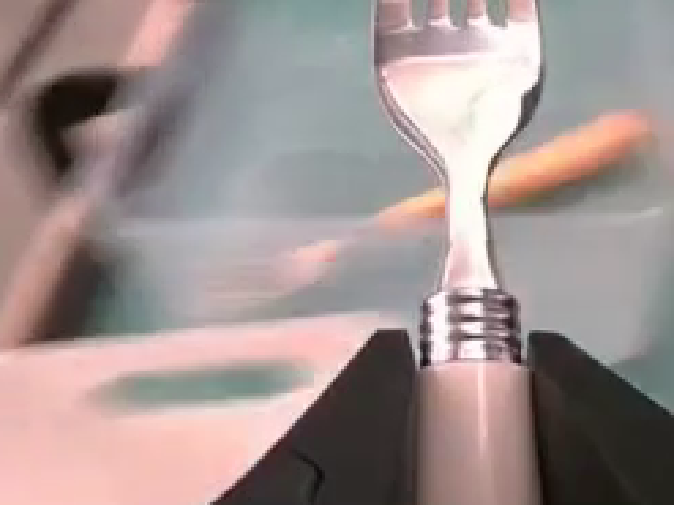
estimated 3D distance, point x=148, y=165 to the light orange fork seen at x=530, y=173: 17 cm
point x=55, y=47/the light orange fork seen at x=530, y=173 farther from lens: point x=55, y=47
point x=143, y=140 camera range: 41 cm
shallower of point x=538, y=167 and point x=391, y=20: point x=391, y=20
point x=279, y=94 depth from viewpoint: 43 cm
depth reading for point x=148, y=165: 40 cm
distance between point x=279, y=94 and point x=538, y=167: 14 cm
